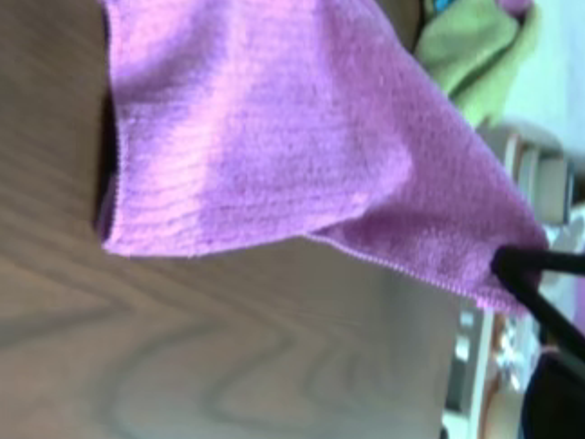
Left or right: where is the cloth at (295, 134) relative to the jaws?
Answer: right
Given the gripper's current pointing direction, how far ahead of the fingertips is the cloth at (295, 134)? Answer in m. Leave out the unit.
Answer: 0.22
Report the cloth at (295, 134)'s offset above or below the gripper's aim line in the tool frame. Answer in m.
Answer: down 0.05
